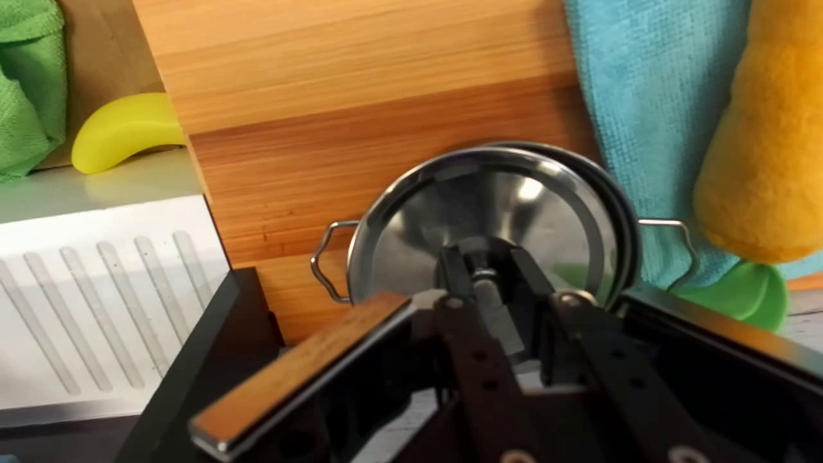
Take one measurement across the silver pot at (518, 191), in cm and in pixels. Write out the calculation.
Physical size ≈ 13.5 cm
Edge pixels: (338, 221), (685, 226)
Apparent size = √((685 − 338)² + (226 − 221)²) = 347 px
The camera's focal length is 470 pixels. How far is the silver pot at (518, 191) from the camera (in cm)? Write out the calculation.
Depth = focal length × physical size ÷ apparent size = 470 × 13.5 ÷ 347 = 18.3 cm
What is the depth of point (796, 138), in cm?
13.8
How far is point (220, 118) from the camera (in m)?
0.18
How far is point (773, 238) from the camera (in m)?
0.15
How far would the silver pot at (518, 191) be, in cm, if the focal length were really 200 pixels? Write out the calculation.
Depth = focal length × physical size ÷ apparent size = 200 × 13.5 ÷ 347 = 7.8 cm
